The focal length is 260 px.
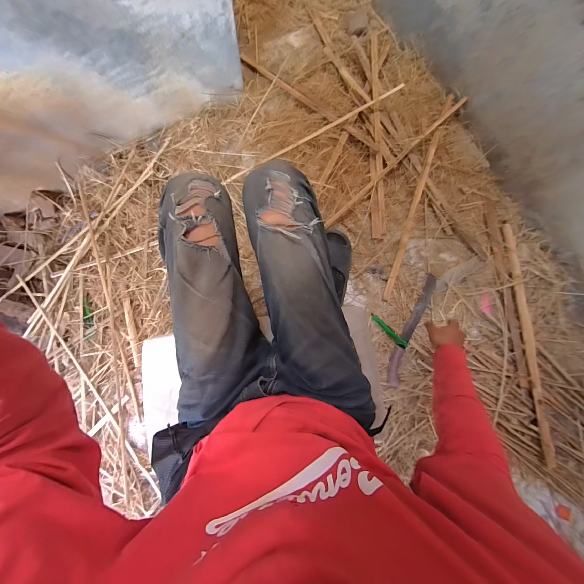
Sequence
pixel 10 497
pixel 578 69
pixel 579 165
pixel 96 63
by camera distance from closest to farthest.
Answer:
pixel 10 497, pixel 96 63, pixel 578 69, pixel 579 165

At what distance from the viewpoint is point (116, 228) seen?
34.15 inches

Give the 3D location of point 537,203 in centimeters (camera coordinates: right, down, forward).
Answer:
(92.1, -33.2, 97.3)

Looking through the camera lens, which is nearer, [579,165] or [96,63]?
[96,63]

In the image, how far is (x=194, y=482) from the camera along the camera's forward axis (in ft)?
1.163

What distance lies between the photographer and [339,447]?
374 millimetres

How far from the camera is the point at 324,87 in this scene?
99.5 centimetres

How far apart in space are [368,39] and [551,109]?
699 mm

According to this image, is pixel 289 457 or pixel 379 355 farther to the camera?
pixel 379 355

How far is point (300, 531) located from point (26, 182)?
1.151 meters

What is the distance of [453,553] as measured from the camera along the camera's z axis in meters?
0.216

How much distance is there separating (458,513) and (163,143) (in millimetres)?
1147

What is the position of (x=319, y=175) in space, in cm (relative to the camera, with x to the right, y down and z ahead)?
(10.0, -41.8, 93.0)

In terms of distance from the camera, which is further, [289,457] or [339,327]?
[339,327]

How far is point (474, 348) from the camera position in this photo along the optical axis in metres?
0.896

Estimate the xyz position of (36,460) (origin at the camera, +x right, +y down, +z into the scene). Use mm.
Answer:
(-245, 162, 248)

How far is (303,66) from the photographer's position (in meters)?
1.019

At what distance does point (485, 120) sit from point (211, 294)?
1.192m

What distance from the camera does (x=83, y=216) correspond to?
86.2 cm

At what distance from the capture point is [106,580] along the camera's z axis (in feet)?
0.727

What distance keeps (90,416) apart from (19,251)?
577 mm

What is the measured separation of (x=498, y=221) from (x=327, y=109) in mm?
779

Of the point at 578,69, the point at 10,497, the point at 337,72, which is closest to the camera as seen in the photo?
the point at 10,497
